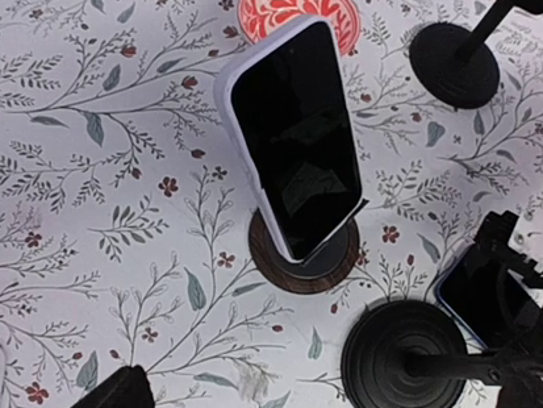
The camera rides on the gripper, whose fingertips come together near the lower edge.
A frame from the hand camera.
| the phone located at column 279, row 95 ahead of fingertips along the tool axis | 14.9 centimetres. |
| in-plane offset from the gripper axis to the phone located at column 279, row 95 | 2.1 centimetres left, 2.6 centimetres up. |
